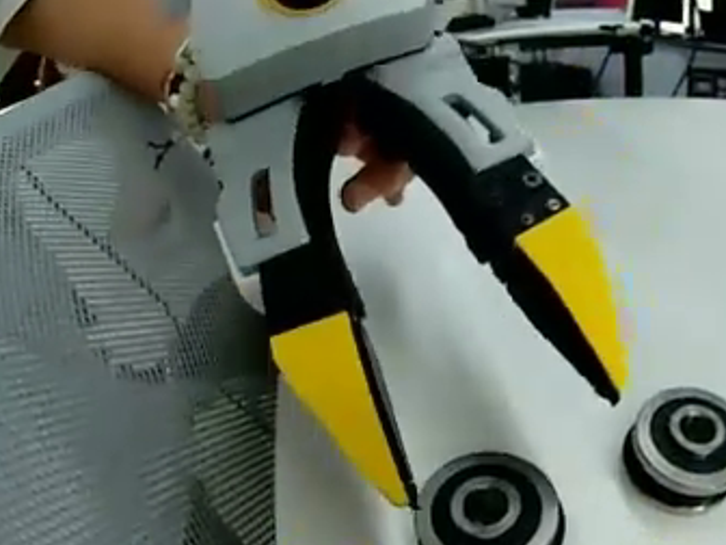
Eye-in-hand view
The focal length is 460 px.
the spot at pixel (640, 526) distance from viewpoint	0.10m.
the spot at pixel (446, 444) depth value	0.15m.
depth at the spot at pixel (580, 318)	0.10m.
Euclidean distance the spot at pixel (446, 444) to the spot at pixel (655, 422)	0.07m.
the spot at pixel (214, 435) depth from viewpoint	0.18m.
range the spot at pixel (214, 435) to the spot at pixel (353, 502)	0.07m.
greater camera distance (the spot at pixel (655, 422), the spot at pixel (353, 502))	The spot at pixel (353, 502).
